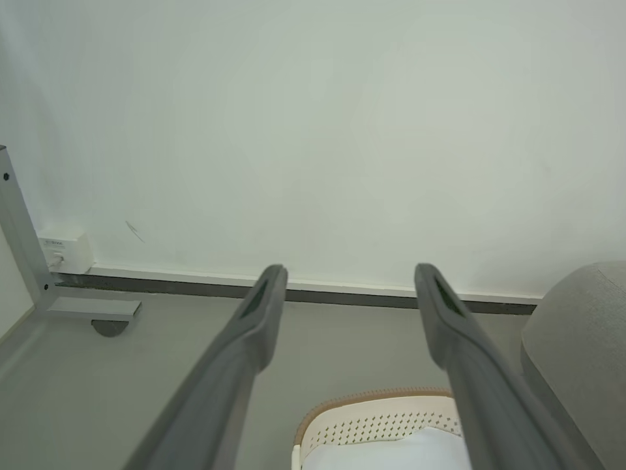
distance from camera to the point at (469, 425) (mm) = 63
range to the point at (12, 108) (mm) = 628
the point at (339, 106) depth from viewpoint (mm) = 624
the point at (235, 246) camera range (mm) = 775
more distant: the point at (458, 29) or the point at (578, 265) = point at (578, 265)
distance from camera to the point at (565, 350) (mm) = 519
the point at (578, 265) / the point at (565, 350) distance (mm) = 428
